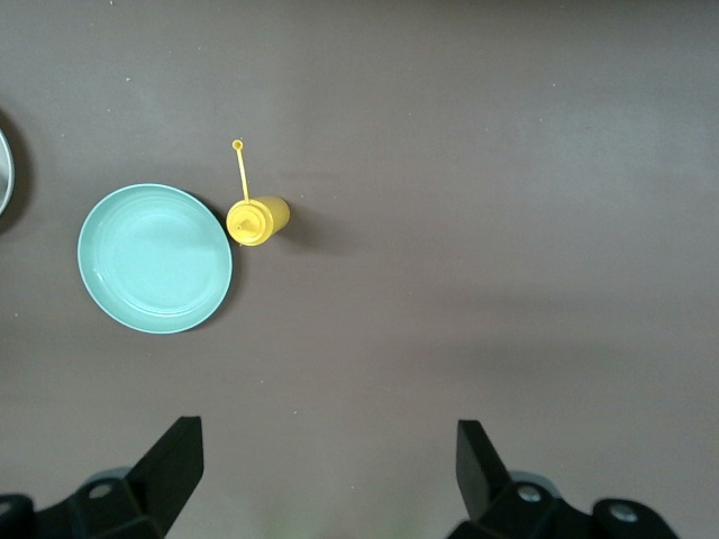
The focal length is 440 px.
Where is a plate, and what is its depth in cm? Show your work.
Location: (153, 247)
Opposite edges: (78, 258), (230, 258)
Apparent size = 230 − 78 = 152 px
Real size ≈ 19.6 cm
Depth = focal length × real size ÷ apparent size = 440 × 19.6 ÷ 152 = 56.7 cm
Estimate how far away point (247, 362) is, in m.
0.620
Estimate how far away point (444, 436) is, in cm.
65.0
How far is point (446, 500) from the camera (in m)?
0.672
